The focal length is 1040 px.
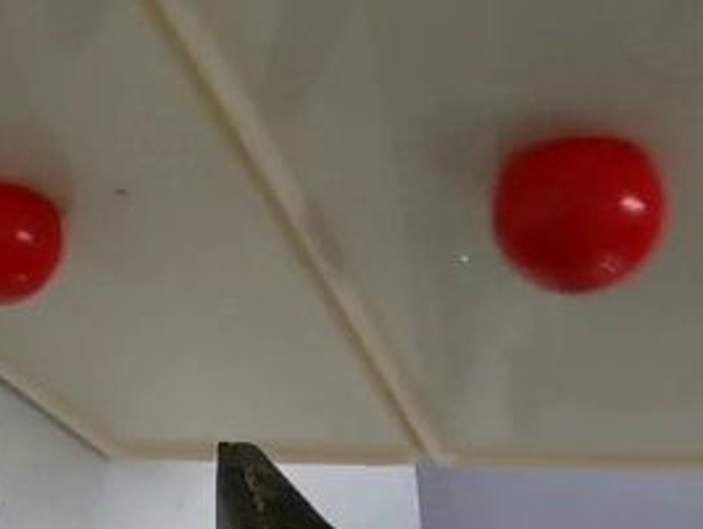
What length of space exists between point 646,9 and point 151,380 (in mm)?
127

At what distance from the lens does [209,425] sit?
0.228 metres

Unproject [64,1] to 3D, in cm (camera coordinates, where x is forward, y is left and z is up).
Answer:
(10.7, 3.0, 2.8)

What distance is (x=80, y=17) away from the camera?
109mm

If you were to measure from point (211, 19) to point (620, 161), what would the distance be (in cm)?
4.8

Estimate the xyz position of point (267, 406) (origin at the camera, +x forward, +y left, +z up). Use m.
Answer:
(0.214, 0.017, -0.029)

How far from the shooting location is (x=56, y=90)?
0.121m

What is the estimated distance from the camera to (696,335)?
0.170 metres

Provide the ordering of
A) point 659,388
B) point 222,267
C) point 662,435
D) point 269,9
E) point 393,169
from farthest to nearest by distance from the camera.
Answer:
point 662,435 > point 659,388 > point 222,267 > point 393,169 > point 269,9

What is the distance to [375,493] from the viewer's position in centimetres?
51.7

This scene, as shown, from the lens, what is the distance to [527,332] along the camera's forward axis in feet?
0.567

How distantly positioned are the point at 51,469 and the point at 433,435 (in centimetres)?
8.5

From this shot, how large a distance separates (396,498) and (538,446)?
35.2cm

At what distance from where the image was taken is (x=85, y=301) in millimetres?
173

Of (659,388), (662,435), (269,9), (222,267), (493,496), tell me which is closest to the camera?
(269,9)

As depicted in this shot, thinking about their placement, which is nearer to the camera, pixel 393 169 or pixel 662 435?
pixel 393 169

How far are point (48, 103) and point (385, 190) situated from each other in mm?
44

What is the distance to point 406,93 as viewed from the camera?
0.391ft

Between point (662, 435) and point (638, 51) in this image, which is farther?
point (662, 435)

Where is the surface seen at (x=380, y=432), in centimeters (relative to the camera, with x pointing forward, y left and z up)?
(22.2, -0.6, -3.6)

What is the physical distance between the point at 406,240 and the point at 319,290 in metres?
0.022

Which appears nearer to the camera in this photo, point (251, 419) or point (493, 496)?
point (251, 419)

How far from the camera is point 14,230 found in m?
0.141
